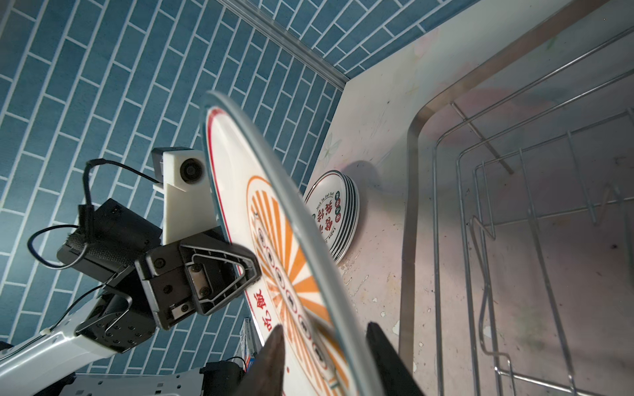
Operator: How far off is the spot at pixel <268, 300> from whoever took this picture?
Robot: Its depth is about 15.7 cm.
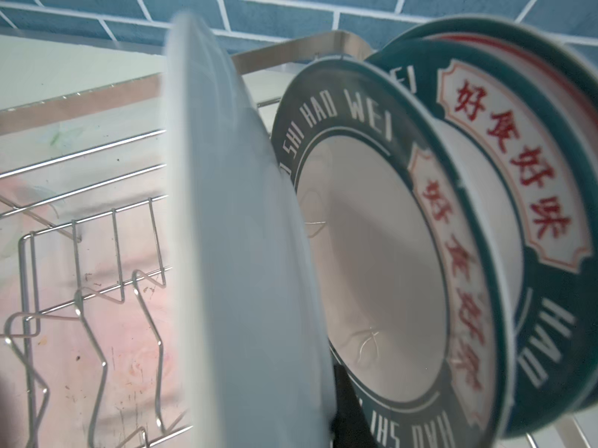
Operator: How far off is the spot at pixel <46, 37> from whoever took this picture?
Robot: Its depth is about 33.1 cm.
